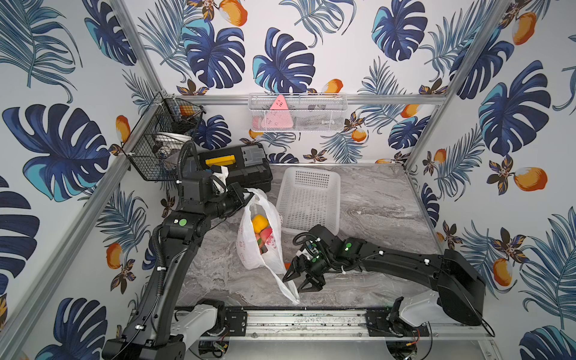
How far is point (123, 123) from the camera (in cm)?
74.6
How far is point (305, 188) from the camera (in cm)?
112.5
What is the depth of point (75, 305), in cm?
56.5
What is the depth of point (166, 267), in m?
0.423
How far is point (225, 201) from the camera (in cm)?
58.4
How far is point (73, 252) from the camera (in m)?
0.528
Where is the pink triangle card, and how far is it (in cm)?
(277, 118), 88.3 cm
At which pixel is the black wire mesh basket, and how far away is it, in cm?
(162, 140), 80.4 cm
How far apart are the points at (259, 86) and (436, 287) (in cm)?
88.3
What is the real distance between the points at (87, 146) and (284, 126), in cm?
62.9
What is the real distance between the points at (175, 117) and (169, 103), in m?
0.073
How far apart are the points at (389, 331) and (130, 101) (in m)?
1.186
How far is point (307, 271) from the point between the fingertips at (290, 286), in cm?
11.0
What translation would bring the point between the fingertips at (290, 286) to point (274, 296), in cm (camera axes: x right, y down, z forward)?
-5.7, 8.2, 9.8
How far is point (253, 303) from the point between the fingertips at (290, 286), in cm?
18.4
